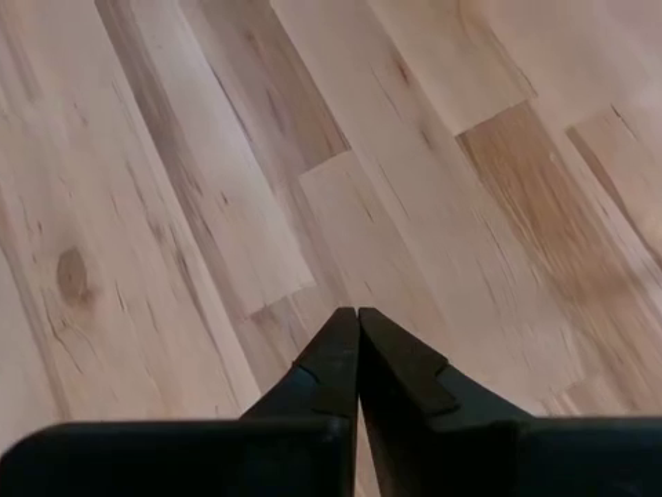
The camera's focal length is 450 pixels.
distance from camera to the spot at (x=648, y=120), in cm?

About 20.1 centimeters from the camera.

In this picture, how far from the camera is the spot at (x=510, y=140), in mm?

207 millimeters or so.

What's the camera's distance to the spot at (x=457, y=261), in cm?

Looks like 19.9 centimeters.

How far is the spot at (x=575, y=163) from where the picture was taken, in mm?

About 202 millimeters from the camera.

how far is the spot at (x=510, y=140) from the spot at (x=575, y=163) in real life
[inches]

roughly 1.2 inches

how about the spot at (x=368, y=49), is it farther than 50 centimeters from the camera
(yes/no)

No.

